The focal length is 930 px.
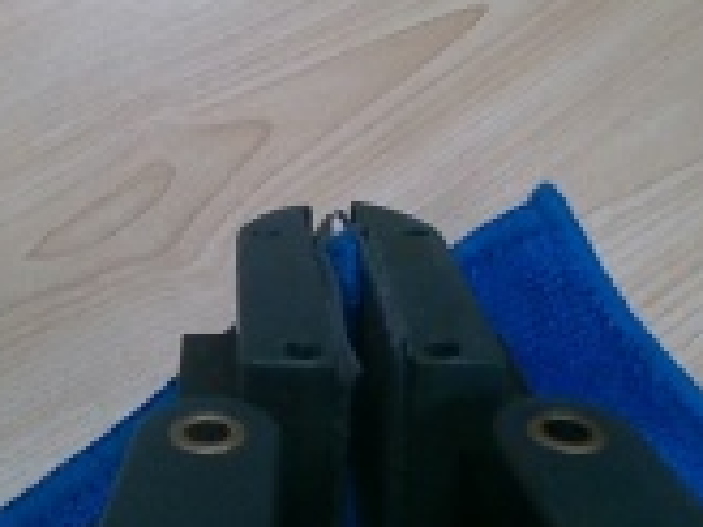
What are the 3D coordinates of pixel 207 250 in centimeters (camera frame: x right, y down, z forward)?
(-3.0, -0.3, 18.9)

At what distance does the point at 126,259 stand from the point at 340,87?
69 mm

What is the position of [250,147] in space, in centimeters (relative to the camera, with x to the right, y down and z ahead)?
(-2.3, -2.6, 20.4)

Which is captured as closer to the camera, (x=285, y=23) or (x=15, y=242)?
(x=15, y=242)

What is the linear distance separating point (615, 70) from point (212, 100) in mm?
104

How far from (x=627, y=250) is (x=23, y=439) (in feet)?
0.44

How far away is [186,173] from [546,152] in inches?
3.33

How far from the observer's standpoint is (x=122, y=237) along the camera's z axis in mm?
185

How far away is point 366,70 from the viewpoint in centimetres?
22.4

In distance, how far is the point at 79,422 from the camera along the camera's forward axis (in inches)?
6.46

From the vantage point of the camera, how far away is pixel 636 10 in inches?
10.10

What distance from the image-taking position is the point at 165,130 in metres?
0.20

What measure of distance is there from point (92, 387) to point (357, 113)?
0.09m

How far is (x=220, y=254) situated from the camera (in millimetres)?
189

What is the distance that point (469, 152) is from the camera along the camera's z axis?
218 mm

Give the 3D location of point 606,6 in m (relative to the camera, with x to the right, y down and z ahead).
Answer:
(0.067, -0.069, 0.255)

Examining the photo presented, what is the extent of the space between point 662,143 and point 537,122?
3.1 cm

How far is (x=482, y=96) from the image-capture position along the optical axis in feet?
0.75

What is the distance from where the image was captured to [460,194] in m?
0.21
